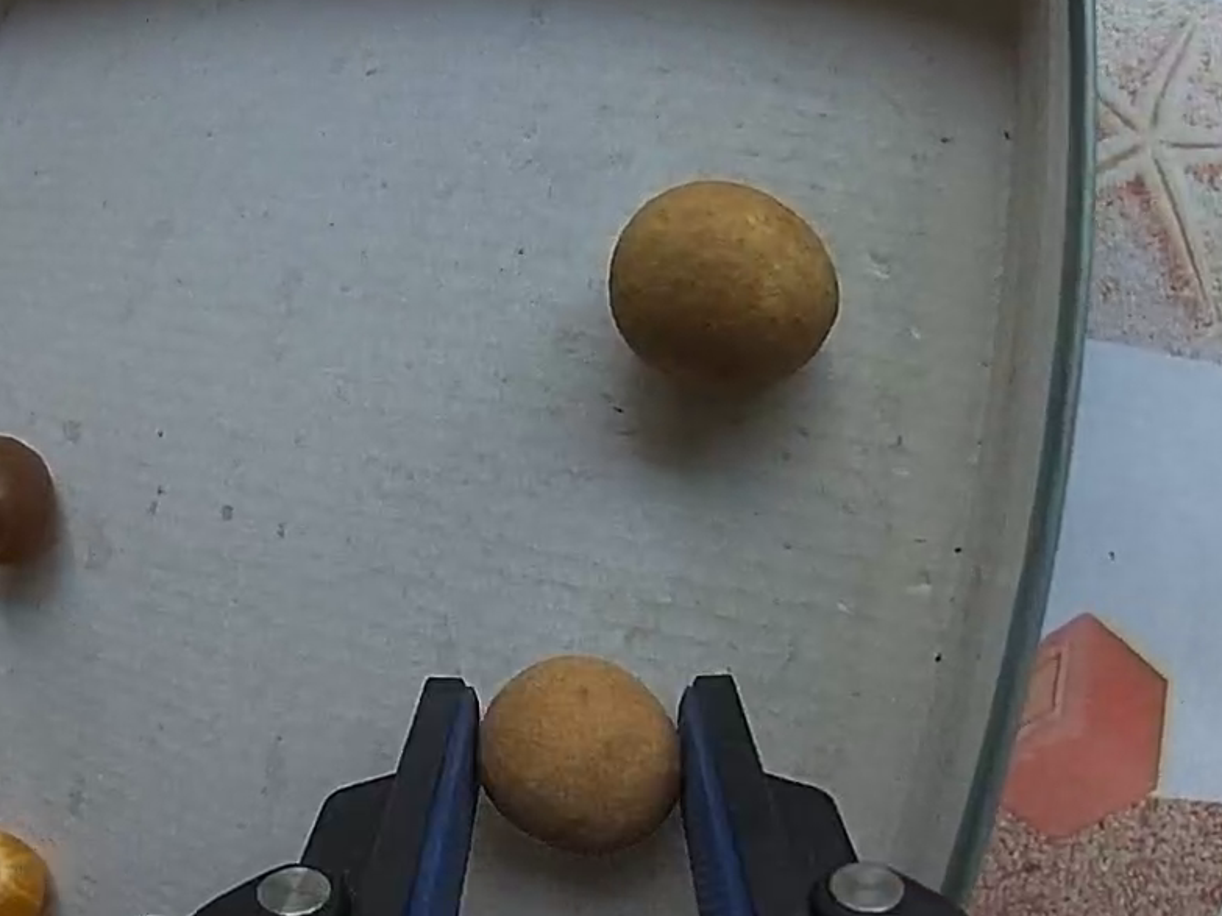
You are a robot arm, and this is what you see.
depth of the tray = 14.9 cm
the tan round fruit at [582, 757] width (real) = 2.6 cm
camera range to the tan round fruit at [582, 757] = 10.9 cm
